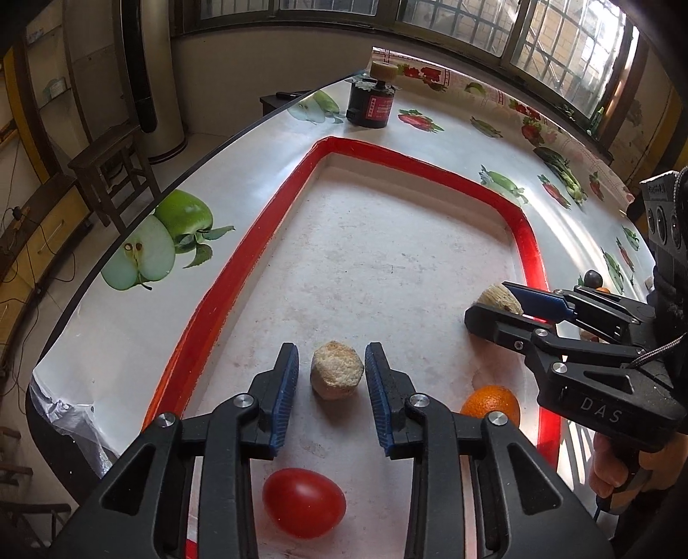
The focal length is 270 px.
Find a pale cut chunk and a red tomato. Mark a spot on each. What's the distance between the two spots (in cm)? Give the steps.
Pale cut chunk: pixel (336, 370), depth ≈ 11.0 cm
Red tomato: pixel (303, 502), depth ≈ 7.2 cm
Difference in the image plane ≈ 4.5 cm
Depth difference = 11.0 - 7.2 = 3.8 cm
Distance = √(difference in the image plane² + depth difference²) = √(4.5² + 3.8²) = 5.9 cm
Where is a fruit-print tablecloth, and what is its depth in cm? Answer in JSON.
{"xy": [142, 254], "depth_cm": 14.6}
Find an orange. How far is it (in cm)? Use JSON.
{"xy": [495, 402], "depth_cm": 10.1}
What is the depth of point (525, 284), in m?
0.178
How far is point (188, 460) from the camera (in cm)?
6.3
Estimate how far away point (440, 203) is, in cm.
22.5
